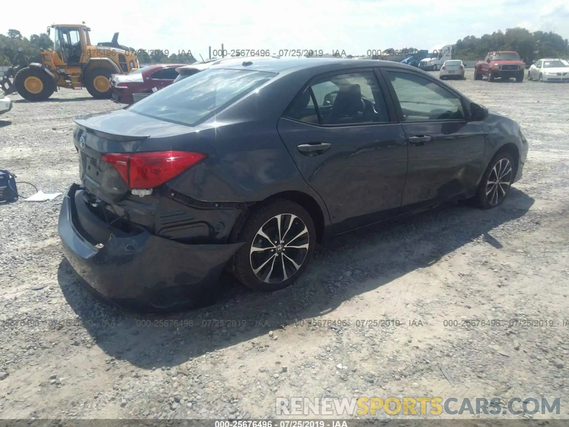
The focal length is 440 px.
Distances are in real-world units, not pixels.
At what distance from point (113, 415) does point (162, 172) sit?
137 centimetres

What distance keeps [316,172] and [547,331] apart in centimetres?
194

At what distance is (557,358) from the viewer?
279 centimetres

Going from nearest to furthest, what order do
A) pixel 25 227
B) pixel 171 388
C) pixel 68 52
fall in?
1. pixel 171 388
2. pixel 25 227
3. pixel 68 52

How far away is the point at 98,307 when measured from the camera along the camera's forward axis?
10.6 feet

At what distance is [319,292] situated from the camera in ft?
11.4

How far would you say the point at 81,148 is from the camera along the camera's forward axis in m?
3.20

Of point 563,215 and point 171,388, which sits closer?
point 171,388

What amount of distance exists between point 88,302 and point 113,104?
1536 cm

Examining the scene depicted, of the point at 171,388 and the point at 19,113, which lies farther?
the point at 19,113

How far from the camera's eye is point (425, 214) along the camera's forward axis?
5061 mm

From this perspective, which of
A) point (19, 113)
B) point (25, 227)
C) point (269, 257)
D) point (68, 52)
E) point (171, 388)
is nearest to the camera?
point (171, 388)

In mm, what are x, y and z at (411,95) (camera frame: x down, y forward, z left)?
(-1108, 4159, -1189)

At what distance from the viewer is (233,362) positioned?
106 inches

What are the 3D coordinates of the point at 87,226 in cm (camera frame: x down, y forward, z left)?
(9, 324, 144)

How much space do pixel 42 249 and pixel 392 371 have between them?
328 centimetres

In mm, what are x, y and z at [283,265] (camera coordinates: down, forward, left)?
(396, 3413, 10)

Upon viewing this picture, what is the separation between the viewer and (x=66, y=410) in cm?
233

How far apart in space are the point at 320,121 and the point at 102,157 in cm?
162

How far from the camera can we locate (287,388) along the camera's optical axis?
2502 mm

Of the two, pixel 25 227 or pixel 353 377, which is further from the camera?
pixel 25 227

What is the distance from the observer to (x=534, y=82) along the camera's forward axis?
27470 mm

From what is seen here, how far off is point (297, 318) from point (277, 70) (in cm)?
193
